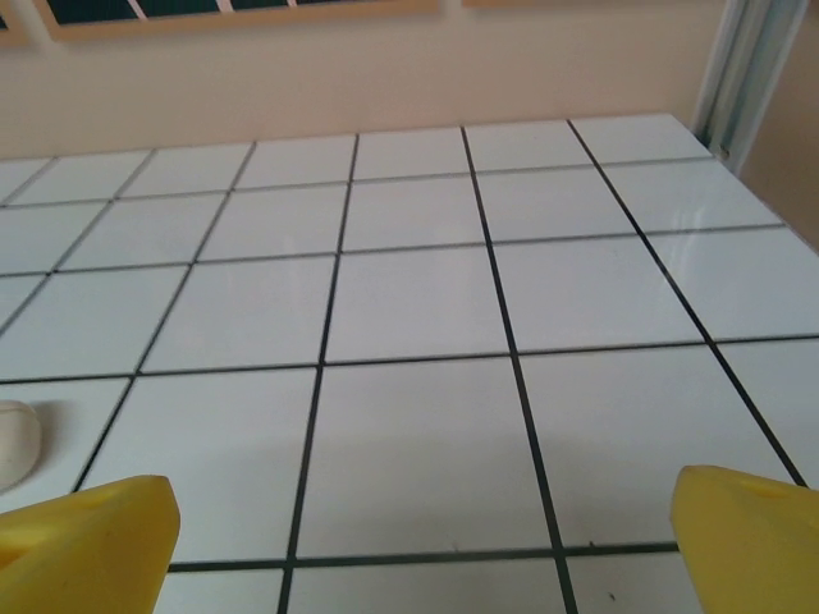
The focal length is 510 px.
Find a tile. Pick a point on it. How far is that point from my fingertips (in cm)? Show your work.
Where the fingertips would meet: at (420, 498), depth: about 9.3 cm
Tile: at (223, 434), depth: about 23.4 cm
Ahead = object depth - fingertip depth = 23.4 - 9.3 = 14.1 cm
Right of the fingertips: about -8.9 cm
Down from the fingertips: about 2.2 cm
Straight-line distance = sqrt(ahead^2 + right^2 + down^2) = sqrt(14.1^2 + (-8.9)^2 + 2.2^2) = 16.8 cm
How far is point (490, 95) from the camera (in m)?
0.47
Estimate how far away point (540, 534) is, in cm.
19.0
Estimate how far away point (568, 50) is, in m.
0.44
